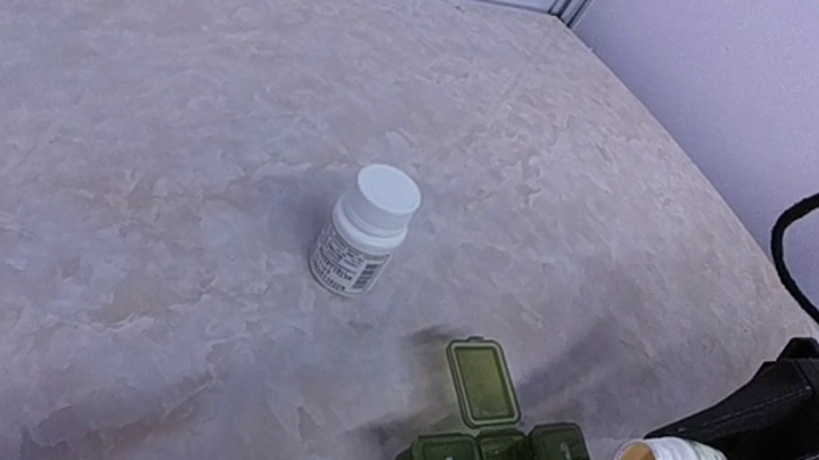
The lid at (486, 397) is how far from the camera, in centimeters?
23.9
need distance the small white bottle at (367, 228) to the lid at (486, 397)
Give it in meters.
0.088
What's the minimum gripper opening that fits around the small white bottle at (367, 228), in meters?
0.030
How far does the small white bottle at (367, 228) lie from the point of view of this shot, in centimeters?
23.0
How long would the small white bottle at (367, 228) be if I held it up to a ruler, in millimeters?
63
